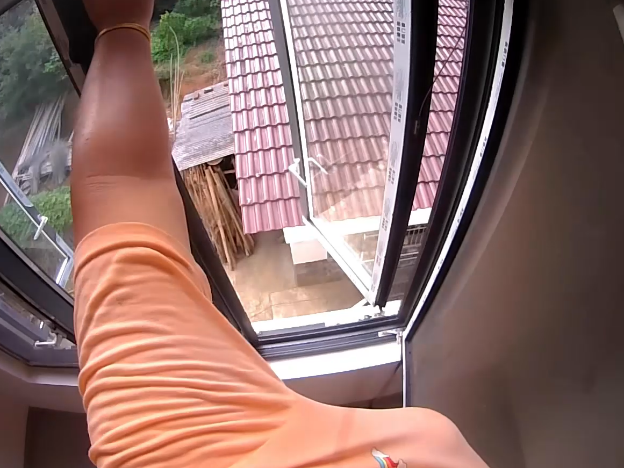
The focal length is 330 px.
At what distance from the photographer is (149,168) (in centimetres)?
22.6

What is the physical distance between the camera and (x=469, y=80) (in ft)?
1.722

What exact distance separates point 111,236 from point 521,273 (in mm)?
816

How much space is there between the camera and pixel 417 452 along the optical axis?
0.213 m

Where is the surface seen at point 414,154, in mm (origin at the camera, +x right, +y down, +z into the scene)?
(242, -186, 733)

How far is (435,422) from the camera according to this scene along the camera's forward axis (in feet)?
0.859

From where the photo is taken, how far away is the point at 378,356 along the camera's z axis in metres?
1.214

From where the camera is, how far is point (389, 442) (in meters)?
0.207

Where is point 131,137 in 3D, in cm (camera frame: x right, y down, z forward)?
(-13.5, -7.7, 21.7)

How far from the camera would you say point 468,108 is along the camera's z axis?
56.5cm

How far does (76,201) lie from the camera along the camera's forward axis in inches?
7.60

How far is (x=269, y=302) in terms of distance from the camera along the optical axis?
7.234m

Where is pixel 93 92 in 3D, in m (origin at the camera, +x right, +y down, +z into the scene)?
(-0.187, -0.132, 0.226)
